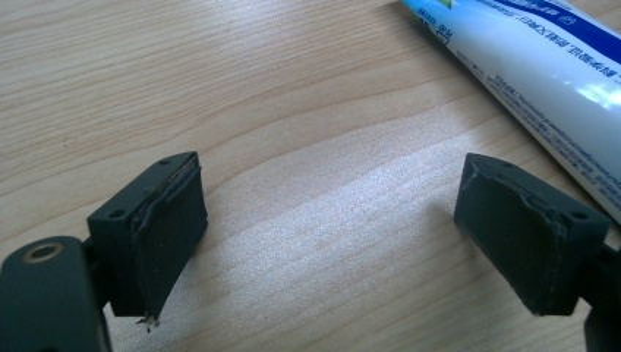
The depth at the tube at pixel column 542, row 81 is 10.3 centimetres.
The depth at pixel column 167, row 143 is 11.5 centimetres.
The depth at pixel column 49, row 222 is 10.2 centimetres.
The depth at pixel column 453, row 225 is 10.5 centimetres.
The depth at pixel column 85, row 101 is 12.2 centimetres.
The depth at pixel column 141, row 329 is 9.0 centimetres.
The Euclidean distance from the tube at pixel column 542, row 81 to pixel column 49, row 222 measures 16.7 centimetres.
